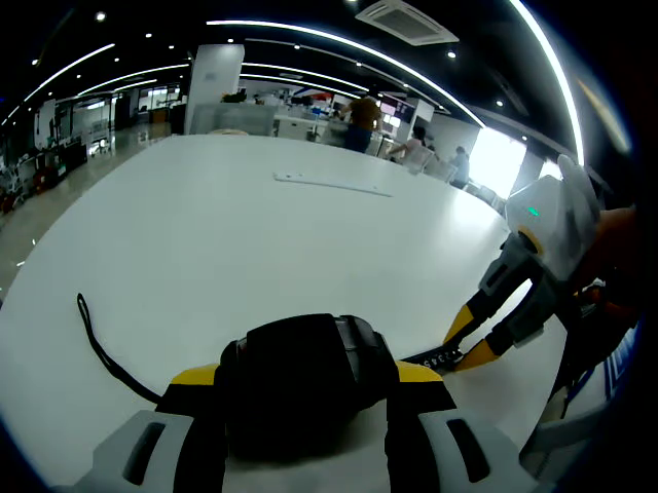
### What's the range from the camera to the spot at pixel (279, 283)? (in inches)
8 inches

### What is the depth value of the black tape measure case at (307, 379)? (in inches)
3 inches

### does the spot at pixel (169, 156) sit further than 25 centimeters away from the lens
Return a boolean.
true

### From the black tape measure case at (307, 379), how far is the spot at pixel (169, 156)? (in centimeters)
65 centimeters

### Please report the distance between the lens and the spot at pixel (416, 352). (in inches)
7 inches

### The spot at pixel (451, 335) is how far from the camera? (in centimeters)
18 centimeters

